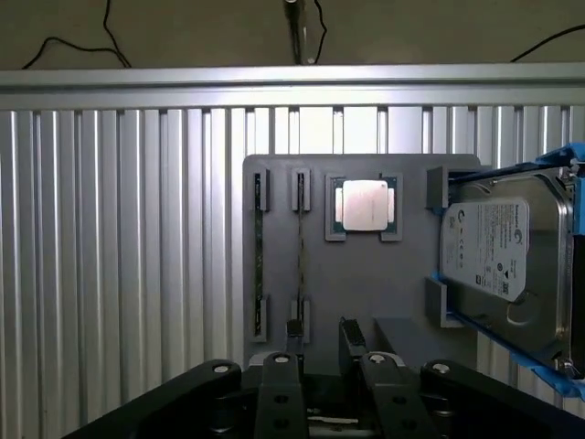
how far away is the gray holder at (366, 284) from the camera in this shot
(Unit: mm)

Approx. 317mm

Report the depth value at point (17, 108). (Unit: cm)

Approx. 33.3cm

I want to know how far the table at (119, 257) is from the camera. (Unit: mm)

Approx. 329mm

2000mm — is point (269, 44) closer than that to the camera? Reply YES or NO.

YES

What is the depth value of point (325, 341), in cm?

Approx. 31.9cm

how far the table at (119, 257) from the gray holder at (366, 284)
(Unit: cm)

Approx. 22.6cm

